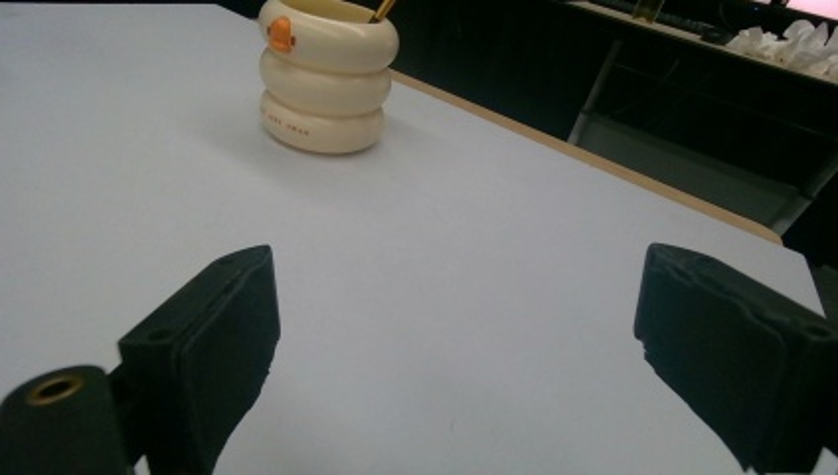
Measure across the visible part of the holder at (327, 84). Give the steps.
Physical span ≈ 9.6 cm
Edges: (261, 77), (390, 77)
Span in pixels = 390 - 261 = 129 px
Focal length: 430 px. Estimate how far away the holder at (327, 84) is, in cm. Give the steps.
Distance from the camera = focal length × physical span / span in pixels = 430 × 9.6 / 129 = 32.0 cm
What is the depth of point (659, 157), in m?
1.632
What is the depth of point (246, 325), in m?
0.077
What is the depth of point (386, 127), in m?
0.413
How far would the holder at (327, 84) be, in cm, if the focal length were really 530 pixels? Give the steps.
Distance from the camera = focal length × physical span / span in pixels = 530 × 9.6 / 129 = 39.4 cm
